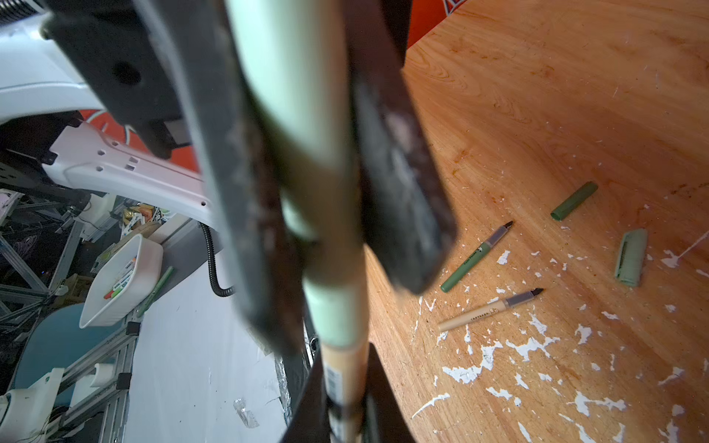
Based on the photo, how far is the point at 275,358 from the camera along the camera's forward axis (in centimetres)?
40.0

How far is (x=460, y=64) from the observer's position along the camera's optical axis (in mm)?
491

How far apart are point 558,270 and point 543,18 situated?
1.432 feet

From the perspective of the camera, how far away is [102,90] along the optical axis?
0.07 m

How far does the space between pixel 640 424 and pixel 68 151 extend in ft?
1.95

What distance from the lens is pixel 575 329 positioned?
258mm

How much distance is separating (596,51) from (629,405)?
0.44m

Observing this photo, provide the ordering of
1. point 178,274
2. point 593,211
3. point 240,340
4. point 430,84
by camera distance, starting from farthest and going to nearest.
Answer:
1. point 178,274
2. point 430,84
3. point 240,340
4. point 593,211

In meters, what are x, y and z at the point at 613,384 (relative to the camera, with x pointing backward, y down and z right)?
(-0.231, 0.149, 0.249)

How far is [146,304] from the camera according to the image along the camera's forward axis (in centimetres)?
63.0

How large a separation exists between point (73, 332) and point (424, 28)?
1.37 meters

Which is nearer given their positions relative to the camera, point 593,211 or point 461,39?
point 593,211

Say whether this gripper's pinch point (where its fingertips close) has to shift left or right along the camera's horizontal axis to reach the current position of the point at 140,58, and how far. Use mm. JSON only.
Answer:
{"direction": "left", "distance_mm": 55}

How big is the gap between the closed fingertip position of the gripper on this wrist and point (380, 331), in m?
0.28

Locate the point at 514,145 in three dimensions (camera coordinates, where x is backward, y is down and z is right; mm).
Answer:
(-372, -96, 251)

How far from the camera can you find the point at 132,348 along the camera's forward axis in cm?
58.5

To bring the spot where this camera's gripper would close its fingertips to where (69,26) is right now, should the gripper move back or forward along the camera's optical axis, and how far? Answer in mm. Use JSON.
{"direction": "back", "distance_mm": 36}

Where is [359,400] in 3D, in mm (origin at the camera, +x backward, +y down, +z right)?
(-69, 49, 4)

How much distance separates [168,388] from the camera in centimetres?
48.1

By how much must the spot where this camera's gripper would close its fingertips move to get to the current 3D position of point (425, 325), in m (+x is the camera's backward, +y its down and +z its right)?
(-0.229, 0.085, 0.104)

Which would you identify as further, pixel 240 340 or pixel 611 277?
pixel 240 340

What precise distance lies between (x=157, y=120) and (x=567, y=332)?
373 mm

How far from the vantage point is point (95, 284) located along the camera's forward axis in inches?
27.93

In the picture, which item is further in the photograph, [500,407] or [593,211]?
[593,211]

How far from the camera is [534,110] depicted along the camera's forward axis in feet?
1.25

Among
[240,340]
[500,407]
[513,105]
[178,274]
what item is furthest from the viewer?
[178,274]

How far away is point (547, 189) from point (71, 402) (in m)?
1.08
